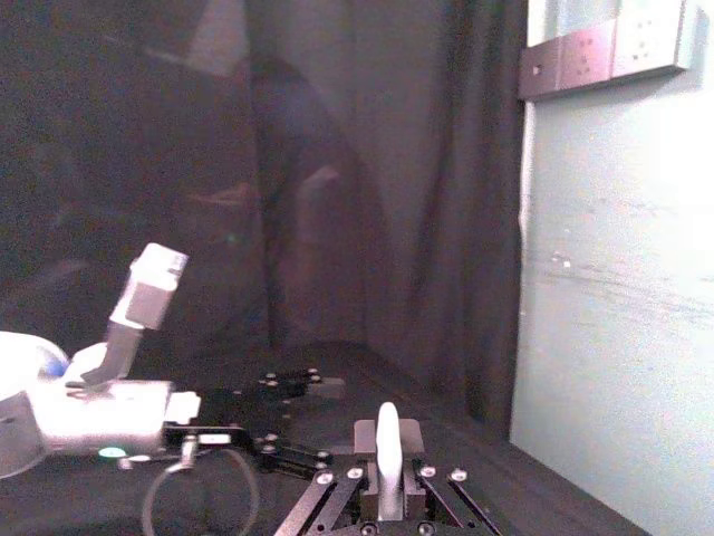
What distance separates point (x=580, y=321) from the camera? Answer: Approximately 767 mm
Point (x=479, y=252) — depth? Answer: Approximately 844 mm
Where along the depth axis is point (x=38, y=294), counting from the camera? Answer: Approximately 675 mm
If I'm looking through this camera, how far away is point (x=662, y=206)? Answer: Approximately 634 mm
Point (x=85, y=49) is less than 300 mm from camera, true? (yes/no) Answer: No
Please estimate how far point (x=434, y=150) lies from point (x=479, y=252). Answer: Approximately 212 mm
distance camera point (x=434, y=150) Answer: Approximately 803 mm
